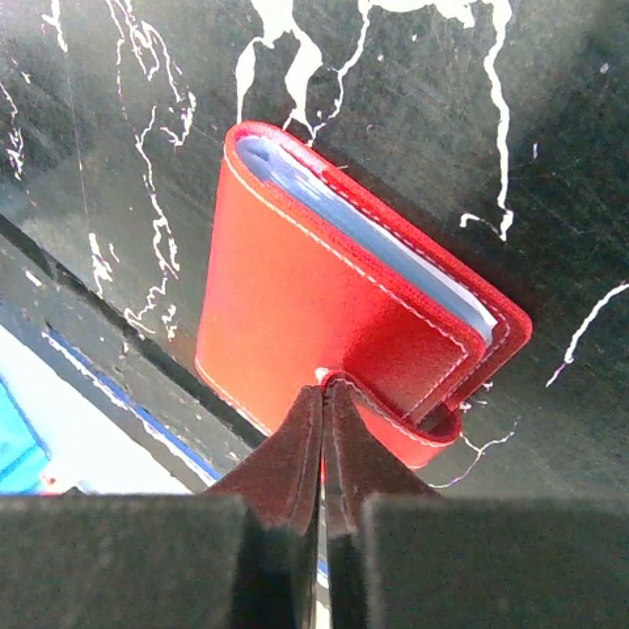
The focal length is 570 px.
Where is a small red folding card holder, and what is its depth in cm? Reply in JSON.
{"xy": [340, 300], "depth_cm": 13.0}
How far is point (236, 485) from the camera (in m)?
0.081
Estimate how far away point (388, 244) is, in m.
0.121
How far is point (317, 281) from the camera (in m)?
0.130
